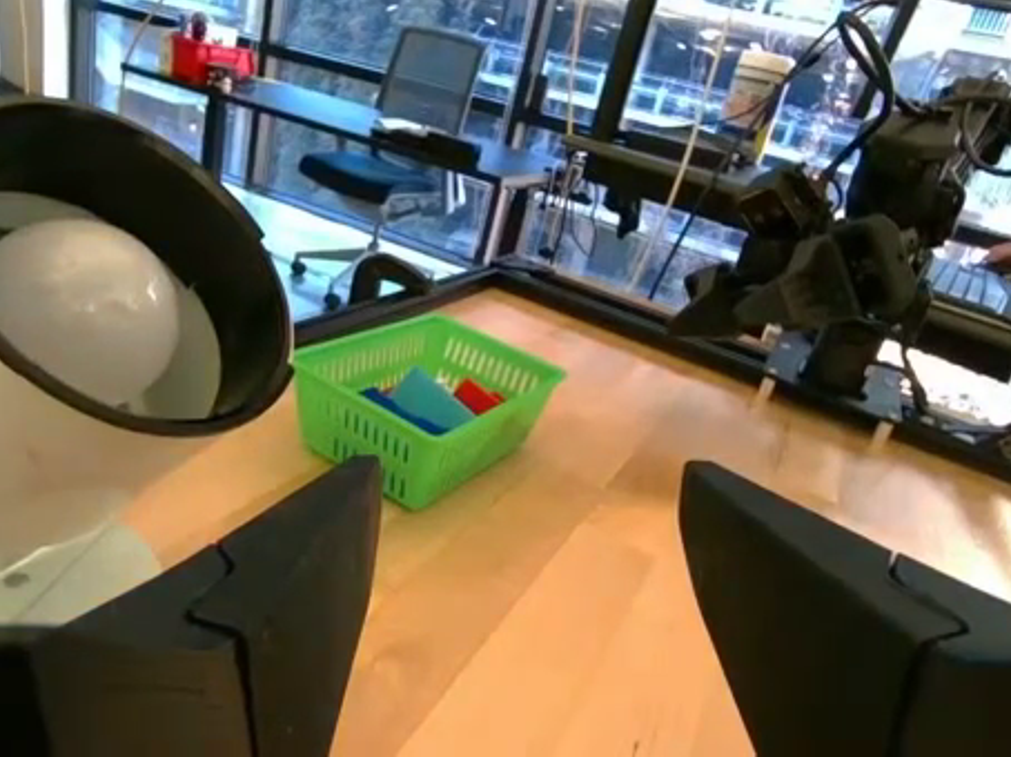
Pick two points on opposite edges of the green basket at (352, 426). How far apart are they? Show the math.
Real span ≈ 13.0 cm
Edge pixels: (328, 343), (506, 453)
Span in the image = √((506 - 328)² + (453 - 343)²) = 209 px
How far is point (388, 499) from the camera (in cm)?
40.4
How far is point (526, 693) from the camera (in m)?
0.30
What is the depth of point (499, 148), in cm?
249.0
